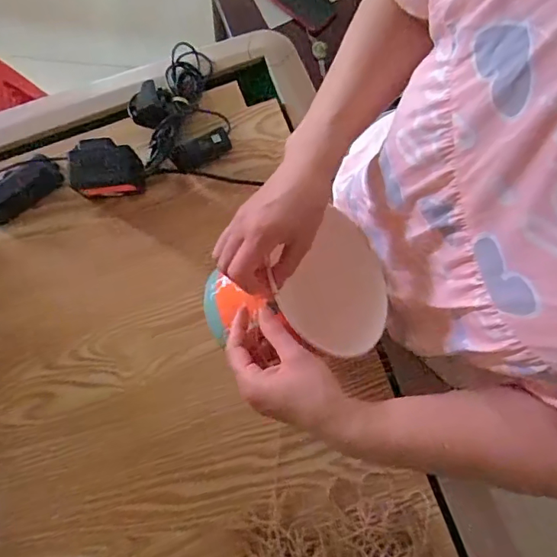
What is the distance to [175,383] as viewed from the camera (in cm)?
61.3

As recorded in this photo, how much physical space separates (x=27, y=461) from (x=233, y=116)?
497 millimetres

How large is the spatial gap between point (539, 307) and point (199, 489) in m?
0.447

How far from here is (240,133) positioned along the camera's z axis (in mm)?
639

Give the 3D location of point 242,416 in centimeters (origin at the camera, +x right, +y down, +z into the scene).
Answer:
(-4.5, 16.5, 61.1)

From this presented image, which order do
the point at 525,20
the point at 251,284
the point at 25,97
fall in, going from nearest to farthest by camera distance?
the point at 525,20 → the point at 251,284 → the point at 25,97

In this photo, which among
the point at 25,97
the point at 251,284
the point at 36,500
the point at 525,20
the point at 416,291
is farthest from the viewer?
the point at 25,97

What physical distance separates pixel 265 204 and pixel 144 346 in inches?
11.98

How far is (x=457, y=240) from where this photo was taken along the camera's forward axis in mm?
360

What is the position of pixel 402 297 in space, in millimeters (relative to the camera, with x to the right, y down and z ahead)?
(122, 17, 503)

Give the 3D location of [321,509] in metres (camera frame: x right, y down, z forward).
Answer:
(0.048, 0.267, 0.601)

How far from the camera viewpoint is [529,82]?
26.6cm

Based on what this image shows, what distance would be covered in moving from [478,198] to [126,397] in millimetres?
465

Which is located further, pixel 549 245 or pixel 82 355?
pixel 82 355

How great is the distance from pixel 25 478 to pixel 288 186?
480 millimetres

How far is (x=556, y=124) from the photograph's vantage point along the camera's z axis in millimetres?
262

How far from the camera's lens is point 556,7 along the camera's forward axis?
0.241 m

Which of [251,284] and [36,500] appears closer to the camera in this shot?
[251,284]

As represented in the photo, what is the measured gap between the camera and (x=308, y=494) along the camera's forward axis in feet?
1.982

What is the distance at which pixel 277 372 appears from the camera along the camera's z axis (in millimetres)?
405

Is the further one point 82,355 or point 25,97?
point 25,97

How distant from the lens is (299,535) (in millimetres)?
590

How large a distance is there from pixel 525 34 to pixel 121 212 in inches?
19.81
